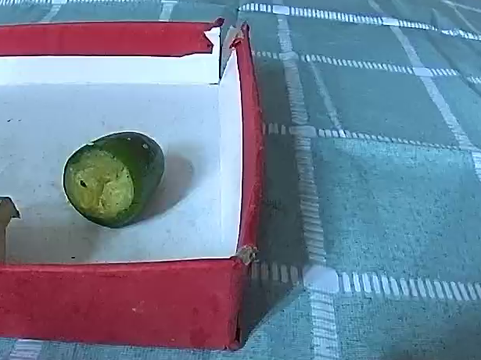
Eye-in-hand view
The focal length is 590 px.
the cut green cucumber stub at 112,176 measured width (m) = 0.031
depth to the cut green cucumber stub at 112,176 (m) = 0.200
